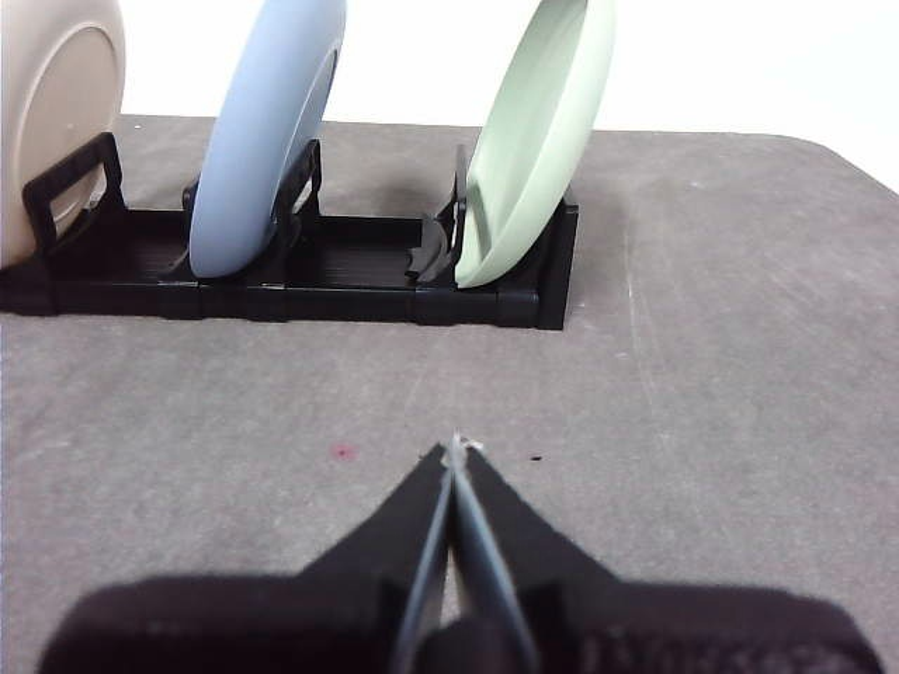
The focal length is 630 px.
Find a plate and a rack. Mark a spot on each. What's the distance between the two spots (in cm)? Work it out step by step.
Plate: at (276, 101), depth ≈ 29.5 cm
Rack: at (329, 267), depth ≈ 43.0 cm
Offset across the image ≈ 6.2 cm
Depth offset = 43.0 − 29.5 = 13.5 cm
Distance = √(offset across the image² + depth offset²) = √(6.2² + 13.5²) = 14.9 cm
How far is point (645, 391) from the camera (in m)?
0.337
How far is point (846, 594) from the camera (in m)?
0.240
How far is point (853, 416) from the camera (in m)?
0.326
